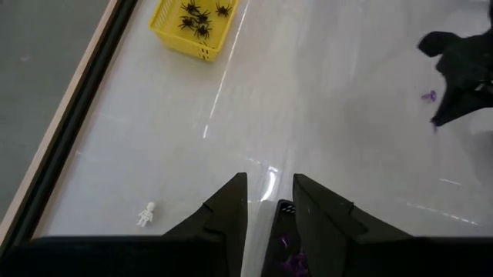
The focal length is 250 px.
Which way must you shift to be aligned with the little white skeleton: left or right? left
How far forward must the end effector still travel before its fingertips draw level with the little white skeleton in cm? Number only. 20.0
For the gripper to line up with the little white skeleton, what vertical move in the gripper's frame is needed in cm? 16.2 down
